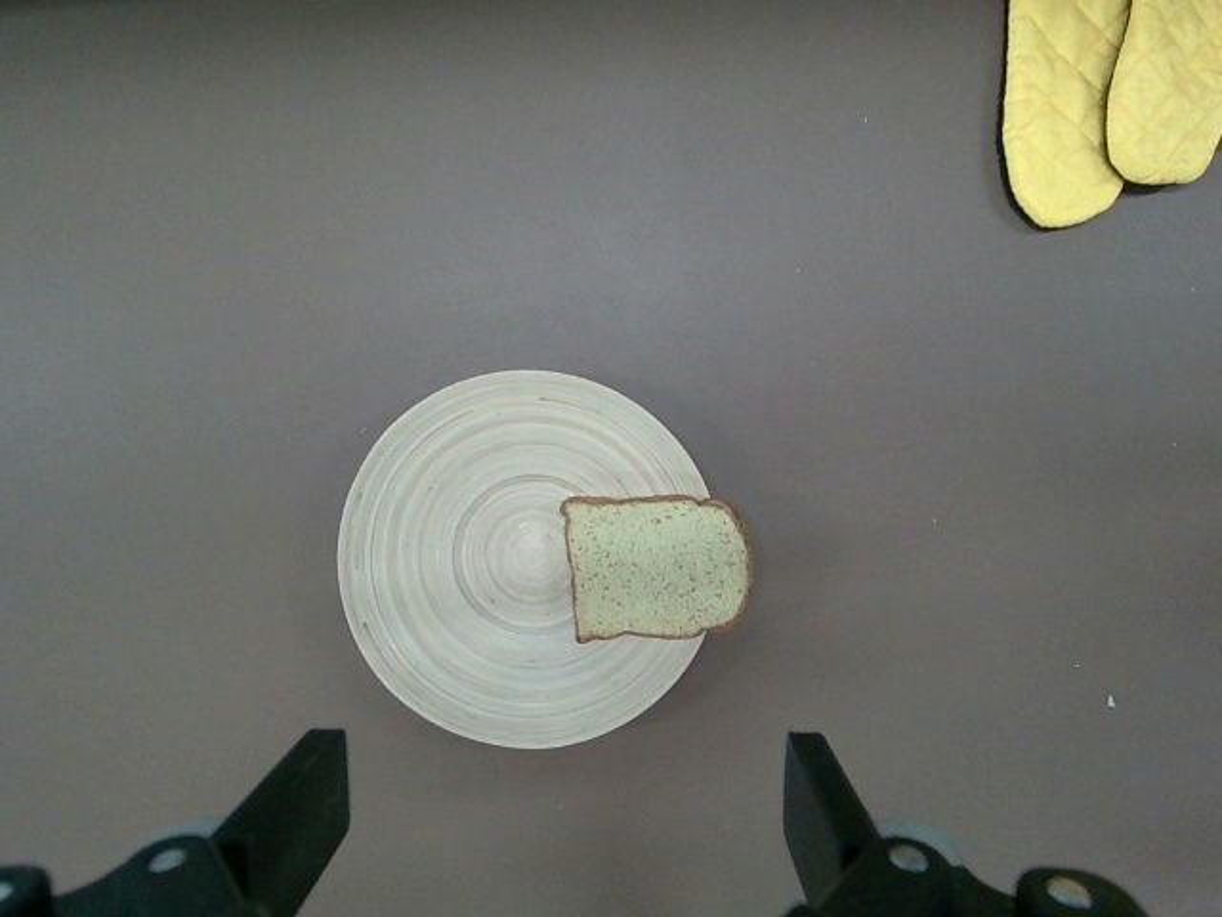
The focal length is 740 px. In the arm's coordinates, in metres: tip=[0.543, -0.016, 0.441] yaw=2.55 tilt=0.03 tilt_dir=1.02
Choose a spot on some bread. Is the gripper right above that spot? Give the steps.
Bread: pixel (659, 564)
Where the gripper would land: (604, 480)
Error right in the image ≈ 0.041 m
Error up in the image ≈ -0.061 m
Image right, in the arm's axes = (cos(yaw), sin(yaw)) = (cos(2.55), sin(2.55)) = (-0.830, 0.558)
Image up, in the arm's axes = (-sin(yaw), cos(yaw)) = (-0.558, -0.830)
Move = error right × image right + error up × image up = 0.041 × (-0.830, 0.558) + (-0.061) × (-0.558, -0.830) = (0.000, 0.074) m
Goal = tip + move = (0.543, -0.016) + (0.000, 0.074) = (0.543, 0.058) m
Length of the move = √(0.000² + 0.074²) = 0.074 m
Lined up (within 0.02 m)? 0.074 ≥ 0.02, so no
